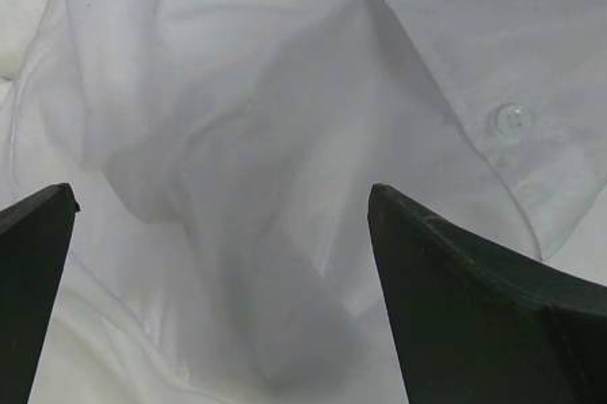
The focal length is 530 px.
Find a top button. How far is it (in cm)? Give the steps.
Location: (512, 118)
Endpoints: (495, 122), (531, 122)
Size in the image = 531 - 495 = 36 px
Actual size ≈ 1.2 cm
Distance = focal length * actual size / size in the image = 530 * 1.2 / 36 = 17.7 cm
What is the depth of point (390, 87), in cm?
21.3
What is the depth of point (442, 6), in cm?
18.4
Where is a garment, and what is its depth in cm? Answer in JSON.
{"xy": [370, 41], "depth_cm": 21.4}
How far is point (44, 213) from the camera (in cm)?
12.9
